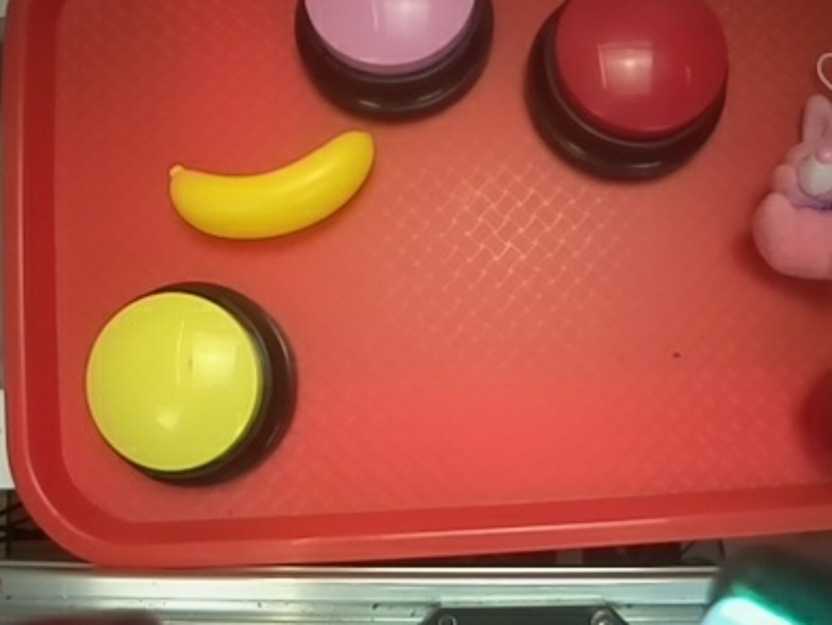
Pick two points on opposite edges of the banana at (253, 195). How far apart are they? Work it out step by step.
Physical span: about 8.1 cm
Edges: (177, 211), (368, 173)
Span in the image = sqrt((368 - 177)^2 + (211 - 173)^2) = 195 px
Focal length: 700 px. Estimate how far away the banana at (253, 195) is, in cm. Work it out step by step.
Depth = focal length * physical span / span in the image = 700 * 8.1 / 195 = 29.1 cm
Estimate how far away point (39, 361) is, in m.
0.300
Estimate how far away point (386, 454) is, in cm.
30.5
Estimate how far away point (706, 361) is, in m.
0.307
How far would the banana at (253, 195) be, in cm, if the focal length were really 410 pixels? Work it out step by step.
Depth = focal length * physical span / span in the image = 410 * 8.1 / 195 = 17.0 cm
